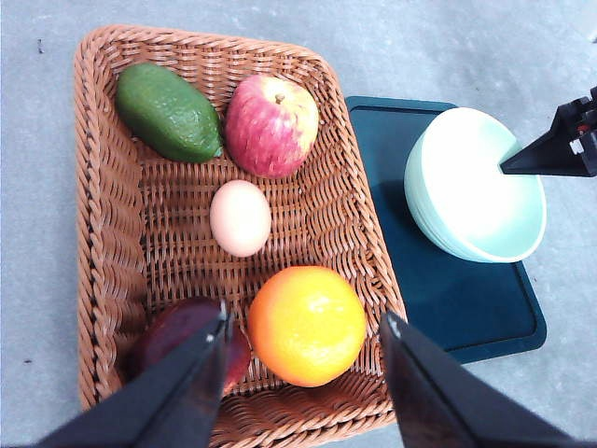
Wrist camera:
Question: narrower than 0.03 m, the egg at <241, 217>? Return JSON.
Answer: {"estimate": false}

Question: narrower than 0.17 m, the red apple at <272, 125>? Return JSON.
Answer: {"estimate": true}

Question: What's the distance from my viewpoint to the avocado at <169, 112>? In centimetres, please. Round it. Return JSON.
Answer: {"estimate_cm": 30}

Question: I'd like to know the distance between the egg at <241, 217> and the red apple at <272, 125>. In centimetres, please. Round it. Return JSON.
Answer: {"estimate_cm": 7}

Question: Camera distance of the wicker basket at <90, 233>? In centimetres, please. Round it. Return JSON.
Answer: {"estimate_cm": 24}

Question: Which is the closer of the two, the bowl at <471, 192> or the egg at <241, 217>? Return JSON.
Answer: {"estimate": "egg"}

